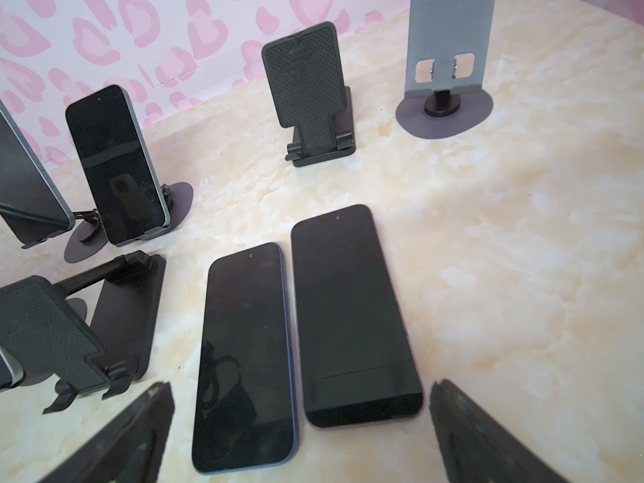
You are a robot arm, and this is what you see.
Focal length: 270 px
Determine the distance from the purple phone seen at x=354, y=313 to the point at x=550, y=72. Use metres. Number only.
0.287
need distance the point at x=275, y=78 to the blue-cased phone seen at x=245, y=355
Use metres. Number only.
0.228
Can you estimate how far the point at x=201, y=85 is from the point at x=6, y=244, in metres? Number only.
0.402
